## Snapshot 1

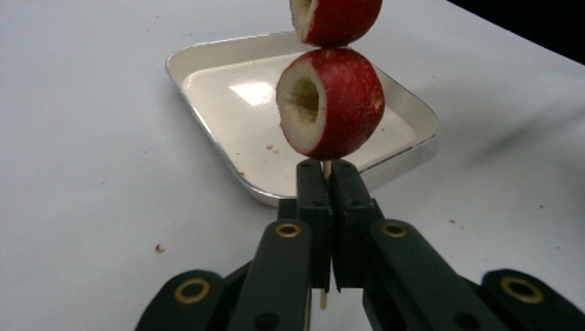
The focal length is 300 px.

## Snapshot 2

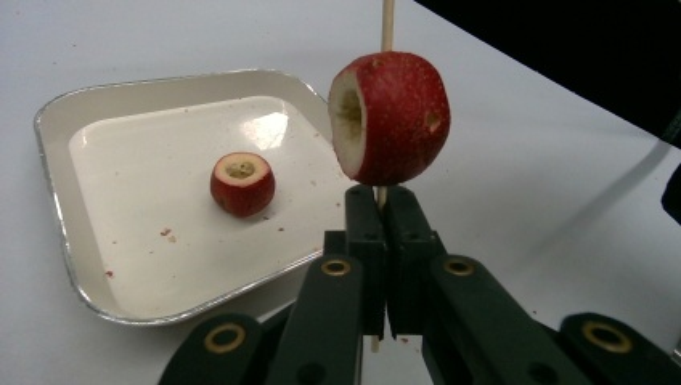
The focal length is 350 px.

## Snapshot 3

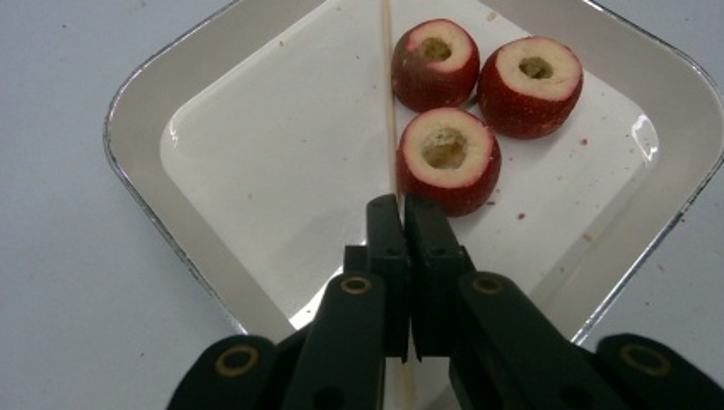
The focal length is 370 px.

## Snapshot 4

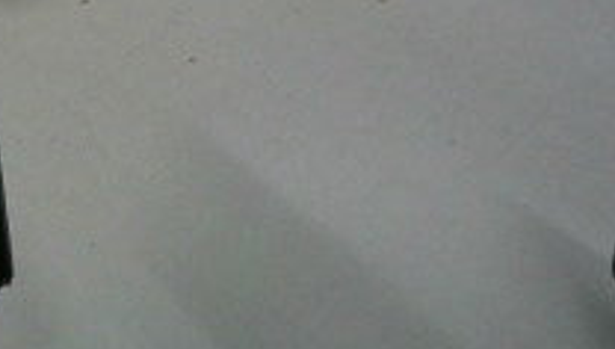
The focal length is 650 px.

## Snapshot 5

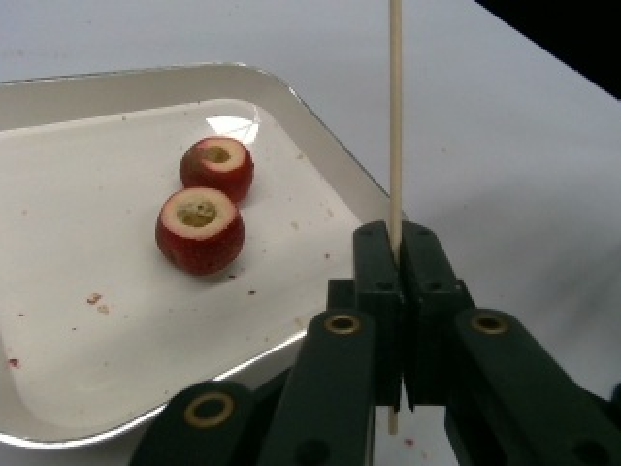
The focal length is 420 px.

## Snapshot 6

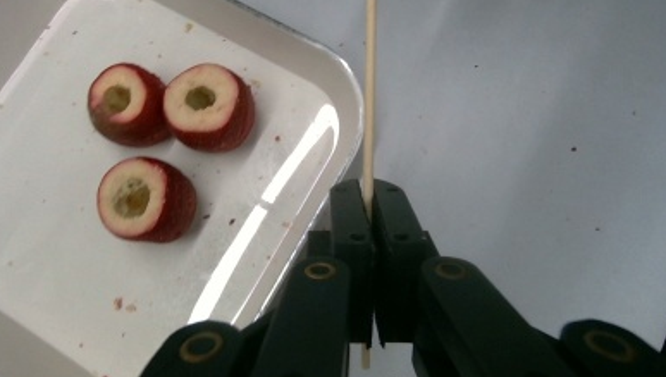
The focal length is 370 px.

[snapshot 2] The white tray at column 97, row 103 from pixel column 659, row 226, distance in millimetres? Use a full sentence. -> A straight line from the white tray at column 97, row 103 to pixel column 659, row 226 would be 369 mm long.
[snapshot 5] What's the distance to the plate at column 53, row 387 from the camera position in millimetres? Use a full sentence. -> The plate at column 53, row 387 sits 126 mm from the camera.
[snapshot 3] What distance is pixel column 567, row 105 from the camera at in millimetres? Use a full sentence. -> Pixel column 567, row 105 appears at a camera distance of 108 mm.
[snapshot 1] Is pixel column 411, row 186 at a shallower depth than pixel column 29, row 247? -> nope
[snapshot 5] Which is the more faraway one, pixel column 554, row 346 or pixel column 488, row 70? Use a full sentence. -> Of the two, pixel column 554, row 346 and pixel column 488, row 70, the farther is pixel column 488, row 70.
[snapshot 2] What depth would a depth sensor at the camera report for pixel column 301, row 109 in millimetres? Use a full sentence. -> Looking through the camera, pixel column 301, row 109 is about 243 mm away.
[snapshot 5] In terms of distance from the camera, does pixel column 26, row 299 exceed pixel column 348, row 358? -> yep
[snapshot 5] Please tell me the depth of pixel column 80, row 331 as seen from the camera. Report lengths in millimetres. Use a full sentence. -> The photo places pixel column 80, row 331 at a depth of 138 mm.
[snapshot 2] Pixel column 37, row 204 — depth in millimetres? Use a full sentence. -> Pixel column 37, row 204 is at a depth of 154 mm.
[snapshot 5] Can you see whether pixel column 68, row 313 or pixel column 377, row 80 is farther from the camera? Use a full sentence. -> Comparing pixel column 68, row 313 with pixel column 377, row 80, the object at greater depth is pixel column 377, row 80.
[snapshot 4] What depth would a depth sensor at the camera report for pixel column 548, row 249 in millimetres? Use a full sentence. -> From the lens, pixel column 548, row 249 is about 117 mm away.
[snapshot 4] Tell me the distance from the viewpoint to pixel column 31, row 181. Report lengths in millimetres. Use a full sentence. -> The camera depth at pixel column 31, row 181 is 138 mm.
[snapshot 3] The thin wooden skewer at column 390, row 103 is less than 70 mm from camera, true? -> nope
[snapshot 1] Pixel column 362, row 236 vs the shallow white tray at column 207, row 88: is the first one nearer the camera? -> yep
